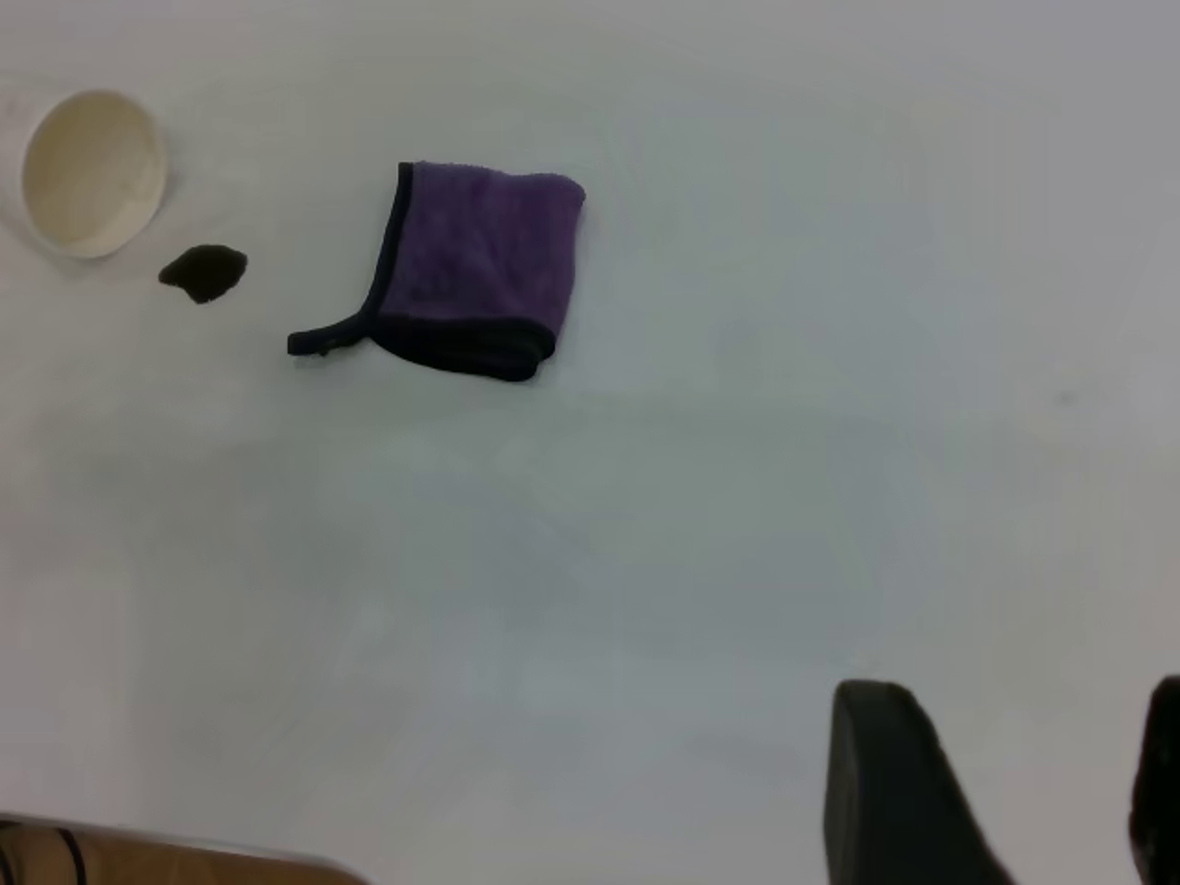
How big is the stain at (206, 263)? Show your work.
Physical size ≈ 3.3 cm
Endpoints: (188, 296), (217, 246)
Size in the image = √((217 − 188)² + (296 − 246)²) = 58 px
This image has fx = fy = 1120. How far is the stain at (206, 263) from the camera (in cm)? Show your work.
Distance = focal length × physical size / size in the image = 1120 × 3.3 / 58 = 63.7 cm
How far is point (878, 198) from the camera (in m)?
0.620
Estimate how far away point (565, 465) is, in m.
0.536
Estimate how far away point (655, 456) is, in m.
0.538
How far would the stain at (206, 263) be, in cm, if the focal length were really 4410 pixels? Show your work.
Distance = focal length × physical size / size in the image = 4410 × 3.3 / 58 = 250.9 cm
